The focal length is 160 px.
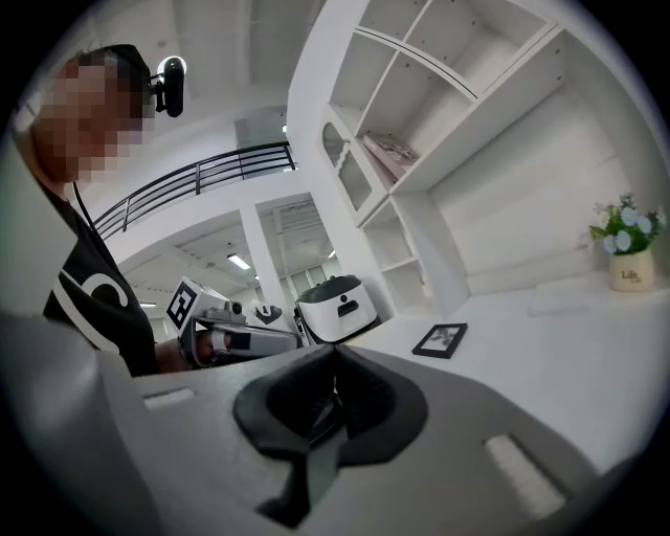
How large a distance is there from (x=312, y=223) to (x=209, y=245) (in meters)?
2.114

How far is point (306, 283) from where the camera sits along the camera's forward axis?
152.26 inches

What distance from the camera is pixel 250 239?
66.97 inches

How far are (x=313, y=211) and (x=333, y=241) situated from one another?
1.449 meters

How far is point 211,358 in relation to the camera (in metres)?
0.152

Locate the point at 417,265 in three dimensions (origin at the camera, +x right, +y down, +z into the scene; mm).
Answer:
(472, -11, 861)

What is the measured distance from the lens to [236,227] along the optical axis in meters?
2.322

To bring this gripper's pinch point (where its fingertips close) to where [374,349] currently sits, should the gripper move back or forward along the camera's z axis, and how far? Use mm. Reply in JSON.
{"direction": "forward", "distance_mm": 430}

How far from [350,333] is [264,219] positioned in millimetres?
2153

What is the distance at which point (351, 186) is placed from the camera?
0.752 meters

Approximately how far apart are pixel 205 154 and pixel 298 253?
292.8cm

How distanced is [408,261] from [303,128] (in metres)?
2.138

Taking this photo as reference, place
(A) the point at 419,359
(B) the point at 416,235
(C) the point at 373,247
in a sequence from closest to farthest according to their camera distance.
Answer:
(A) the point at 419,359 → (B) the point at 416,235 → (C) the point at 373,247

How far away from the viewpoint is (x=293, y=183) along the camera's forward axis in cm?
206.7

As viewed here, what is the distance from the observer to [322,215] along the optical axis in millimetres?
1931

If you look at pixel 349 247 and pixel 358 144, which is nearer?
pixel 358 144

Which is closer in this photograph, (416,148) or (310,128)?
(416,148)

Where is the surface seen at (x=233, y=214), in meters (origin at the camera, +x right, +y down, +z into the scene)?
(-1.320, -0.687, 1.770)

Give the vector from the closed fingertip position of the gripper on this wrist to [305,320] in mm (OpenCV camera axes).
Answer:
(-238, 370, 1087)

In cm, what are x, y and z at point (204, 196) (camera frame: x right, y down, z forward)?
(-172.4, -93.1, 160.7)

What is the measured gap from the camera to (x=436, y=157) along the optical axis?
37.7cm

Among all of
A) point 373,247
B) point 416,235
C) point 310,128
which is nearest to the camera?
point 416,235

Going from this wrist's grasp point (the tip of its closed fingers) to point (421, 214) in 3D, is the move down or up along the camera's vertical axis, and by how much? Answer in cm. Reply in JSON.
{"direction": "up", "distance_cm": 27.1}

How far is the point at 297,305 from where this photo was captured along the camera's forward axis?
4.171 ft

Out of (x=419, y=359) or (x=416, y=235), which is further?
(x=416, y=235)

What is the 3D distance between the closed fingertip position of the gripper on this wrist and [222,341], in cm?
13.6

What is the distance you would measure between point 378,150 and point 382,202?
8.46 inches
